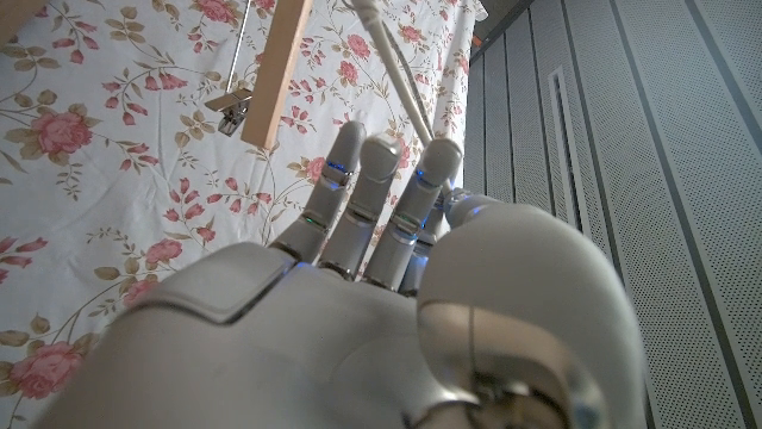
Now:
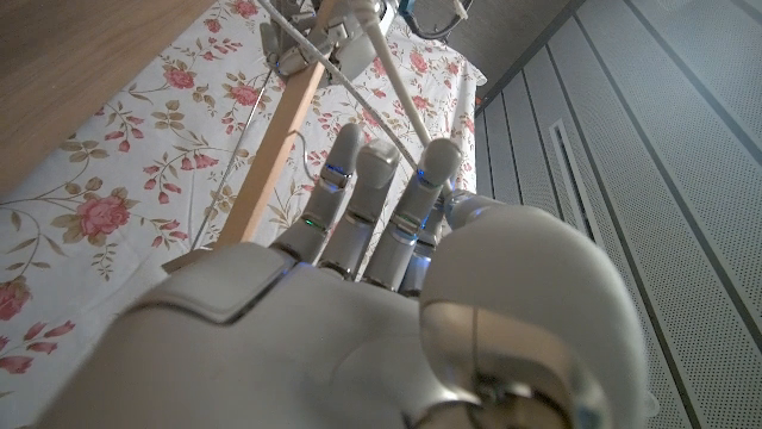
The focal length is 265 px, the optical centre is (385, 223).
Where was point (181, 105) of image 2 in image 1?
[139, 13]
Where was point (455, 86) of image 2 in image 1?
[452, 18]
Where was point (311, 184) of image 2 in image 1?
[290, 117]
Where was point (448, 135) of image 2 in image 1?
[440, 74]
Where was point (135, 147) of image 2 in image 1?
[89, 59]
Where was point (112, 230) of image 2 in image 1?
[75, 149]
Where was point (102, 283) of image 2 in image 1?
[71, 202]
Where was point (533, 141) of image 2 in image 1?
[531, 90]
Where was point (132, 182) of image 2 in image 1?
[91, 99]
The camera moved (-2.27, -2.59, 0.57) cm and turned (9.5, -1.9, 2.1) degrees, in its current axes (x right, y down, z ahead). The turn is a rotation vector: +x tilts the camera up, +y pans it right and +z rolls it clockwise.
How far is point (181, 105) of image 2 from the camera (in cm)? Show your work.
Match in image 1: (139, 13)
Lens distortion: small, but non-square pixels can throw off triangulation
Estimated depth ~ 51.2 cm
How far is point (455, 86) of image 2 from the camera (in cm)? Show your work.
Match in image 1: (452, 18)
Lens distortion: small, but non-square pixels can throw off triangulation
Estimated depth ~ 102.2 cm
